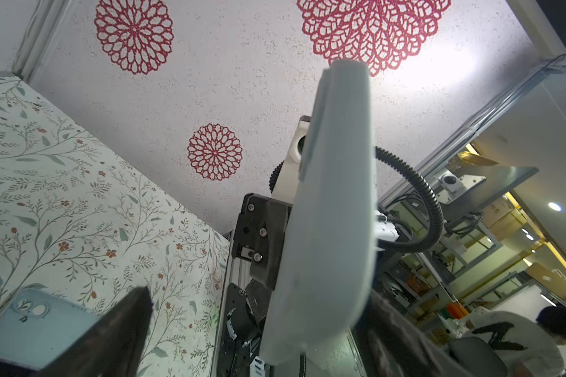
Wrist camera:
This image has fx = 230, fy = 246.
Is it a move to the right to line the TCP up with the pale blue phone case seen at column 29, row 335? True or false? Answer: False.
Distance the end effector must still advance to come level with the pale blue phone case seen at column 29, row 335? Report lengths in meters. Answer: 0.113 m.
